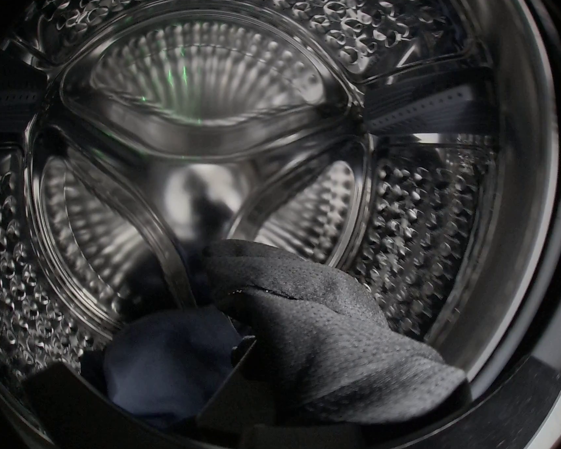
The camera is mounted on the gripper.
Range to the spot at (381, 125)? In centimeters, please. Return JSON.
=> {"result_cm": 18.1}
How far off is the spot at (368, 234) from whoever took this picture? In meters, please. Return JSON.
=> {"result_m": 0.270}
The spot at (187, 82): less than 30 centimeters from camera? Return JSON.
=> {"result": true}
